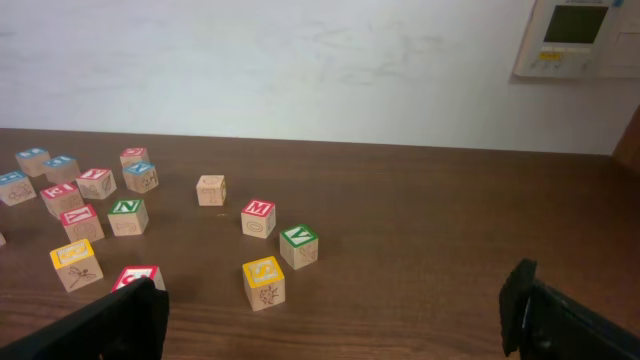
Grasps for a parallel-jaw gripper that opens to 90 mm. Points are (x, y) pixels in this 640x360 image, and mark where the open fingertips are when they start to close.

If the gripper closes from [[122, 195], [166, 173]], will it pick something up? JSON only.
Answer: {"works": true}

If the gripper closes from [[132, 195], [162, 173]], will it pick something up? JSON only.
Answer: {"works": true}

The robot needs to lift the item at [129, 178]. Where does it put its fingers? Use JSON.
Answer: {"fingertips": [[118, 187], [164, 177]]}

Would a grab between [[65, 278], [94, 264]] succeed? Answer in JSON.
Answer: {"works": false, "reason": "too_narrow"}

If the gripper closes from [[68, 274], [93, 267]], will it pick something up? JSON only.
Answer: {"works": false, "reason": "too_narrow"}

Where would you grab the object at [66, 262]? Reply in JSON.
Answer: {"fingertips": [[47, 285], [110, 258]]}

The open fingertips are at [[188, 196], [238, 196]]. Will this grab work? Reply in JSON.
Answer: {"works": true}

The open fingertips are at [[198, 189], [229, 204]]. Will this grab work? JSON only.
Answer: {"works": true}

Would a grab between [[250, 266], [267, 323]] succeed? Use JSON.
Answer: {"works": true}

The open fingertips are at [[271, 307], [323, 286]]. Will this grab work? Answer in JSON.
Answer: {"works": false, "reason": "finger_hits_object"}

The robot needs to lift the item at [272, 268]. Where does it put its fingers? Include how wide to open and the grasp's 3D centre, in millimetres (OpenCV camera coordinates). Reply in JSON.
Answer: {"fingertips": [[235, 300], [290, 281]], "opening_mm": 53, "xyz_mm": [-49, 103, 299]}

